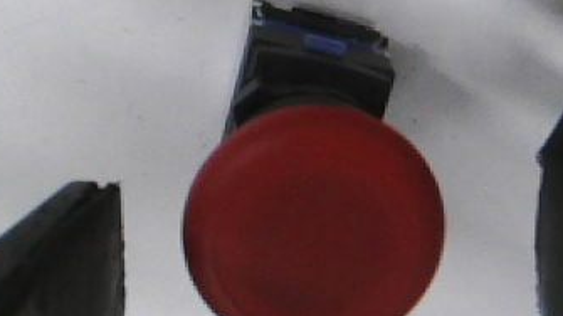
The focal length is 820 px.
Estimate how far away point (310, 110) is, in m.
0.119
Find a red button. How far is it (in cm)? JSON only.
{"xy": [316, 221], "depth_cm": 11.7}
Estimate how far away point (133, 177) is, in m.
0.195
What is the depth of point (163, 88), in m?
0.190
